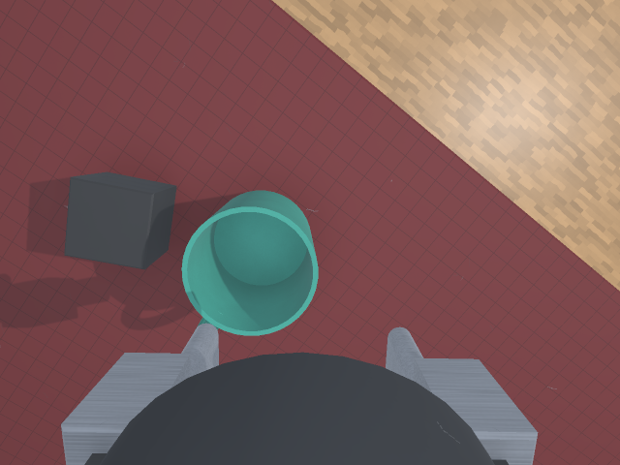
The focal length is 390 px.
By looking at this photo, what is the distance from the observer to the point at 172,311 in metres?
0.312

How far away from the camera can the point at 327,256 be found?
0.308 metres

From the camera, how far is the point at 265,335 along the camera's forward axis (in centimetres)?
32.1

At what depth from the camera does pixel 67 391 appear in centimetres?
32.3

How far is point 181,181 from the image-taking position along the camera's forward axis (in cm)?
29.0

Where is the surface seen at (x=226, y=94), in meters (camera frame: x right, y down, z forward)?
(-0.061, -0.100, 0.278)

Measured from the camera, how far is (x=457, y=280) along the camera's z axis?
318 mm

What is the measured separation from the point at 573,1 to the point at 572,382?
890 mm

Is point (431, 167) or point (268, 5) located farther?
point (431, 167)

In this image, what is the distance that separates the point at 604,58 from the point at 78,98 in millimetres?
1075

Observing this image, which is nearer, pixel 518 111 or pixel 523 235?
pixel 523 235

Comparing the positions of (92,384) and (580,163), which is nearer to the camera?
(92,384)

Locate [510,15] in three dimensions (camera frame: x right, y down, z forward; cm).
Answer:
(44.2, -47.8, 85.1)

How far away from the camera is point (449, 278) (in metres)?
0.317

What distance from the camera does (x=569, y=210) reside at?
955 mm

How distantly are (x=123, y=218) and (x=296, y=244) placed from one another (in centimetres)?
12.3

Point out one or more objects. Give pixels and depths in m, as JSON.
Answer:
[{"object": "mug", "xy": [252, 264], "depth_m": 0.303}, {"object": "block", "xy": [118, 219], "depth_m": 0.243}]

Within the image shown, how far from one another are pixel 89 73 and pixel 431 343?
33.6 cm
